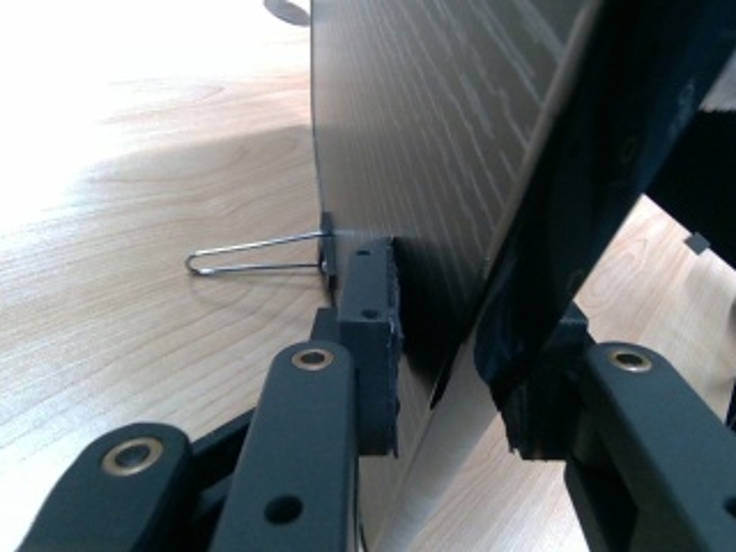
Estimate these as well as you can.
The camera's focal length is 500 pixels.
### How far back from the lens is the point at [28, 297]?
Approximately 21.1 cm.

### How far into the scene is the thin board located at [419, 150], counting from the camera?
Around 9.4 cm.

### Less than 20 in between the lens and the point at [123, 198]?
yes

